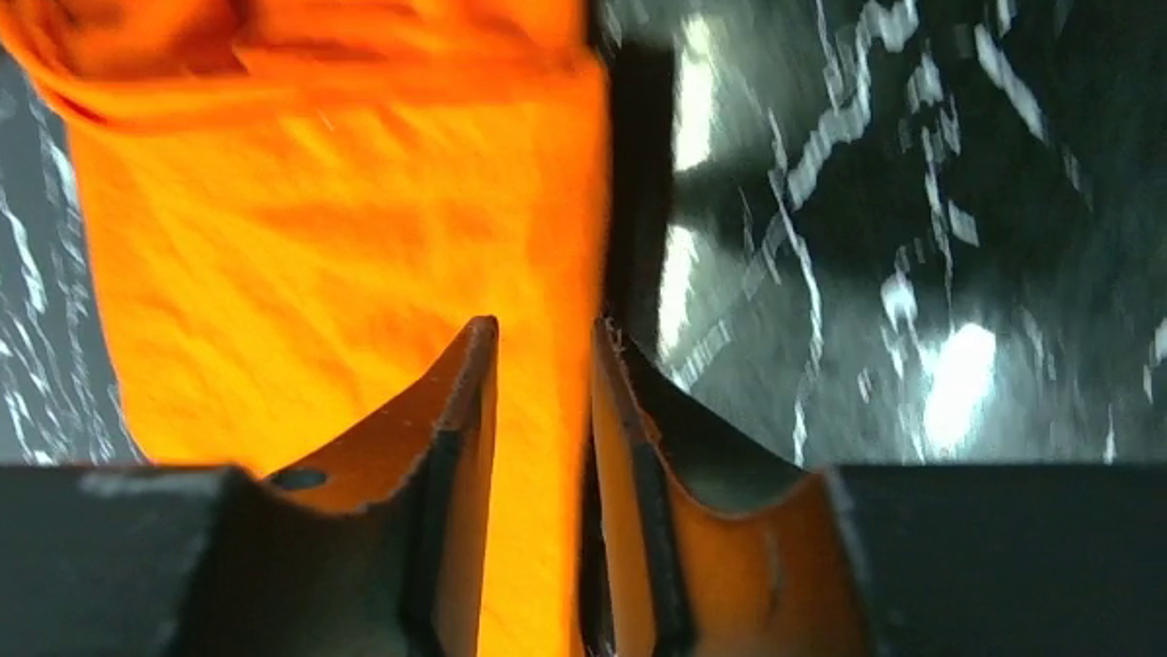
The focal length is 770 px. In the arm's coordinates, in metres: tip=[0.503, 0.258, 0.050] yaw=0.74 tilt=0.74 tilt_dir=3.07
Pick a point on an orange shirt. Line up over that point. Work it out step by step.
Orange shirt: at (299, 24)
Where the gripper would land: (587, 298)
Offset right in the picture ≈ -0.082 m
Offset up in the picture ≈ 0.054 m
Picture right, in the arm's axes = (cos(yaw), sin(yaw)) = (cos(0.74), sin(0.74)) = (0.738, 0.674)
Picture up, in the arm's axes = (-sin(yaw), cos(yaw)) = (-0.674, 0.738)
Move = offset right × picture right + offset up × picture up = -0.082 × (0.738, 0.674) + 0.054 × (-0.674, 0.738) = (-0.097, -0.015) m
Target = tip + move = (0.503, 0.258) + (-0.097, -0.015) = (0.406, 0.243) m
Length of the move = √((-0.097)² + (-0.015)²) = 0.098 m
Already lined up (within 0.02 m)? 0.098 ≥ 0.02, so no
